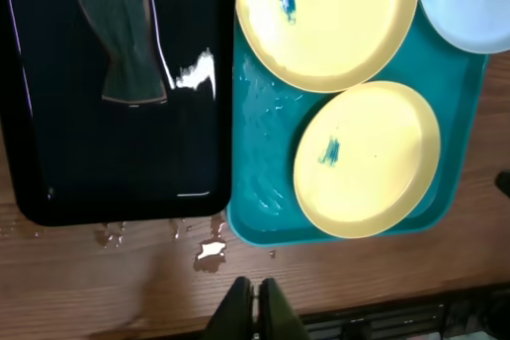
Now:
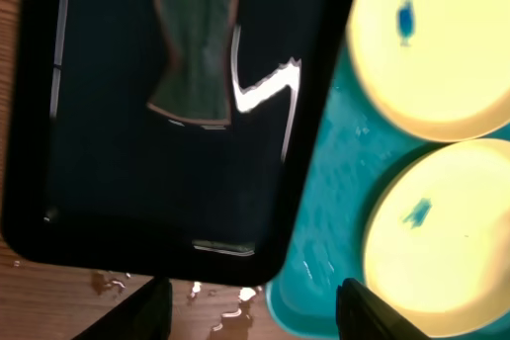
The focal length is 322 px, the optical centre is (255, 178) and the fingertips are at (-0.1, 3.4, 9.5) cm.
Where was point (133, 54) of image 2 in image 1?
[80, 60]
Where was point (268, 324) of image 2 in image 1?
[238, 243]
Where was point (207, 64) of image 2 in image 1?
[137, 57]
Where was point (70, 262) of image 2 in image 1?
[76, 222]
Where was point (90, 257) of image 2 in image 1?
[90, 216]
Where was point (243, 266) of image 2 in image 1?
[203, 202]
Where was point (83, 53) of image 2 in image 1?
[41, 65]
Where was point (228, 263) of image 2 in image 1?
[192, 202]
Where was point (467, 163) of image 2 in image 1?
[360, 102]
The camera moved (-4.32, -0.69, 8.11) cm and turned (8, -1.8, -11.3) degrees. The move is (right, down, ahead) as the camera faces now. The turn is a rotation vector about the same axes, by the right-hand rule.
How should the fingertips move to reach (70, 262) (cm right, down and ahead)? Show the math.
In image 1: (76, 222)
Lens distortion: small
Corrected for the turn = (76, 222) rotated by (-8, 1.8, 11.3) degrees = (76, 232)
Shift in y = 232 - 262 = -30 px
Pixels from centre = 232 - 178 = 54 px
Depth = (focal length * move down - pixels from centre * move ahead) / shift = (322 * (-0.69) - 54 * 8.11) / (-30) = (-222.18 - 437.94) / (-30) = -660.12 / (-30) = 22.0 cm
Right of the camera ≈ -12.8 cm
Down from the camera ≈ 5.8 cm
Offset = (right, down, depth) - fingertips = (-12.8, 5.8, 22.0) - (-0.1, 3.4, 9.5) = (-12.7, 2.4, 12.5) cm
Would closing now pinch that exact spot? no
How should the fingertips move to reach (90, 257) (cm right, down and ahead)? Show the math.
In image 1: (90, 216)
Lens distortion: small
Corrected for the turn = (90, 216) rotated by (-8, 1.8, 11.3) degrees = (91, 229)
Shift in y = 229 - 257 = -28 px
Pixels from centre = 229 - 178 = 51 px
Depth = (focal length * move down - pixels from centre * move ahead) / shift = (322 * (-0.69) - 51 * 8.11) / (-28) = (-222.18 - 413.61) / (-28) = -635.79 / (-28) = 22.7 cm
Right of the camera ≈ -11.8 cm
Down from the camera ≈ 5.6 cm
Offset = (right, down, depth) - fingertips = (-11.8, 5.6, 22.7) - (-0.1, 3.4, 9.5) = (-11.7, 2.2, 13.2) cm
Would closing now pinch that exact spot? no
